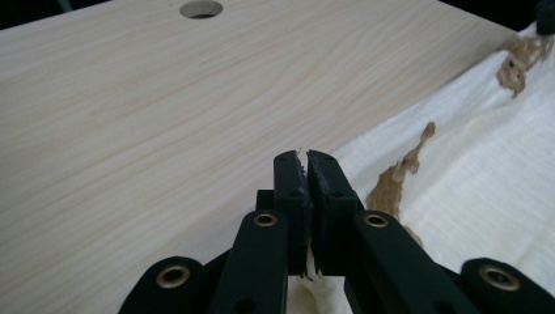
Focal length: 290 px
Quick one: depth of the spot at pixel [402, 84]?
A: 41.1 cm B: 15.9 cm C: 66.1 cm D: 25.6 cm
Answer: D
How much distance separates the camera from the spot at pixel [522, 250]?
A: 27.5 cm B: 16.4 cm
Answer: B
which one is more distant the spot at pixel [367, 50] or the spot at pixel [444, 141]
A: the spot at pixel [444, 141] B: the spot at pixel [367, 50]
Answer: B
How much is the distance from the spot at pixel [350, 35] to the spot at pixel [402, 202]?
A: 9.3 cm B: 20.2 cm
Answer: B
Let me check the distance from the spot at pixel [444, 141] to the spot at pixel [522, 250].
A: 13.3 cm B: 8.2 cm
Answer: B
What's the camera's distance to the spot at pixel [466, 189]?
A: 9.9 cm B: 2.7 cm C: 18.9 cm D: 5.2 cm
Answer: C
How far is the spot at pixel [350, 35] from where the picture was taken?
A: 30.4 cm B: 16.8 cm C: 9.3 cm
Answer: A
